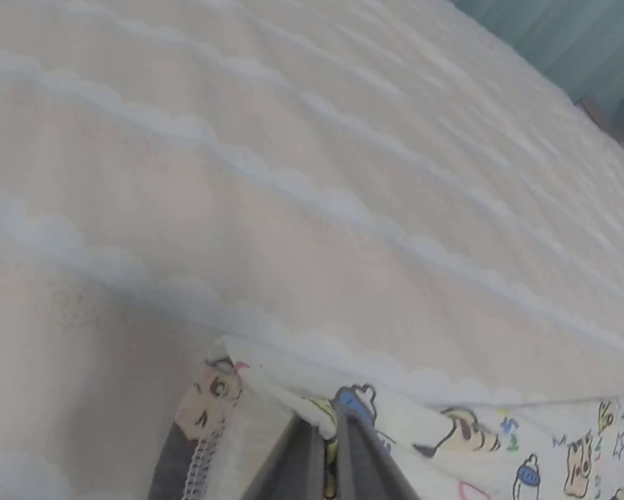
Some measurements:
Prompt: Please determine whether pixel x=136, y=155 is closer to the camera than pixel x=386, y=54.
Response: yes

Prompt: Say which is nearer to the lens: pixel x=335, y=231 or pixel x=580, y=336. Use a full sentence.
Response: The nearer to the camera, of pixel x=335, y=231 and pixel x=580, y=336, is pixel x=335, y=231.

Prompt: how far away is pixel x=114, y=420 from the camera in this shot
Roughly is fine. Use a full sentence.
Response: Pixel x=114, y=420 sits 4 inches from the camera.

